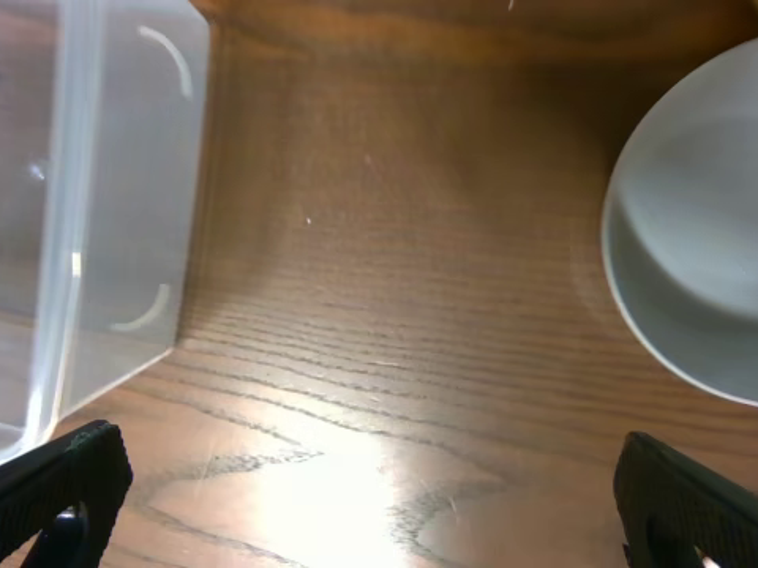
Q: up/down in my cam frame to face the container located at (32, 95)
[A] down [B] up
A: B
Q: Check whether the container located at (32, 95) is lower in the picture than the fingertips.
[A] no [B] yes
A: A
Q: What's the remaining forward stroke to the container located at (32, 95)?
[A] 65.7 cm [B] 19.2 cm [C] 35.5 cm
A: B
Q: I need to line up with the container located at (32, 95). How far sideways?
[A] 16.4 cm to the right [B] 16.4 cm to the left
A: B
